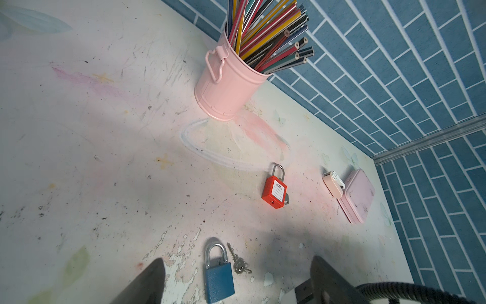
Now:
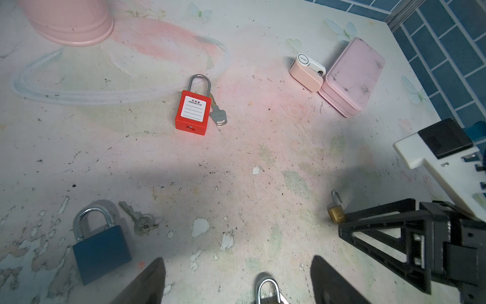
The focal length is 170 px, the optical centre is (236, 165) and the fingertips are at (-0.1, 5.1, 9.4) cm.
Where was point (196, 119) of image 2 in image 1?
[278, 198]
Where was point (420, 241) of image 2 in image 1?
out of view
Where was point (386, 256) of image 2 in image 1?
out of view
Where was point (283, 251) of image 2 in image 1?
out of view
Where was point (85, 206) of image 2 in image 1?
[208, 239]
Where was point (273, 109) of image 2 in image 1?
[312, 202]
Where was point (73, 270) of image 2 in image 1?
[197, 288]
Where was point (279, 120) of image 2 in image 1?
[315, 212]
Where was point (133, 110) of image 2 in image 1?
[240, 176]
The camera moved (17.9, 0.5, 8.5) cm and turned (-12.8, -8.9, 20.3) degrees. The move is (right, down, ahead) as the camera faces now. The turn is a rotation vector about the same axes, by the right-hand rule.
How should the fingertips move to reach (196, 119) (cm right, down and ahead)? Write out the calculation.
In image 1: (278, 198)
Lens distortion: small
Corrected for the turn = (278, 198) rotated by (12.8, 8.9, -20.3) degrees = (309, 139)
Shift in x = 309 - 196 = 113 px
Pixels from centre = 309 - 236 = 73 px
Depth = (focal length · move right - pixels from centre · move ahead) / shift = (170 · 17.9 - 73 · 8.5) / 113 = (3043 - 620.5) / 113 = 2422.5 / 113 = 21.4 cm
Right of the camera ≈ -5.1 cm
Down from the camera ≈ -5.5 cm
From the fingertips = (right, down, depth) - fingertips = (-5.1, -5.5, 21.4) - (-0.1, 5.1, 9.4) = (-5.0, -10.6, 12.0) cm
If I closed now, would that point be between the fingertips? no
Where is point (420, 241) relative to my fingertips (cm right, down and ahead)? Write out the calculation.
In image 1: out of view, so can't triangulate
Estimated depth ≈ 15.5 cm
Right of the camera ≈ 16.8 cm
Down from the camera ≈ 6.4 cm
From the fingertips = (right, down, depth) - fingertips = (16.8, 6.4, 15.5) - (-0.1, 5.1, 9.4) = (16.9, 1.3, 6.1) cm
If I closed now, would that point be between the fingertips? no
